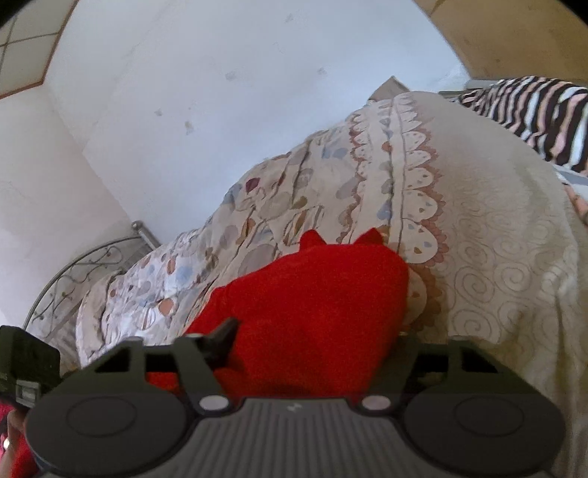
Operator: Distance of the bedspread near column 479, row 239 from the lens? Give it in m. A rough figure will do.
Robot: Around 0.15 m.
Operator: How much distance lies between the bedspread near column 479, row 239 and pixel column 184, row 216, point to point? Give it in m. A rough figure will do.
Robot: Around 1.88 m.
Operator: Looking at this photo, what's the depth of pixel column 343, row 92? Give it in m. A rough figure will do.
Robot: Around 1.18 m.
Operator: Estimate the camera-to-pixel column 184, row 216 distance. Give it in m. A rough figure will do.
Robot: Around 1.81 m.
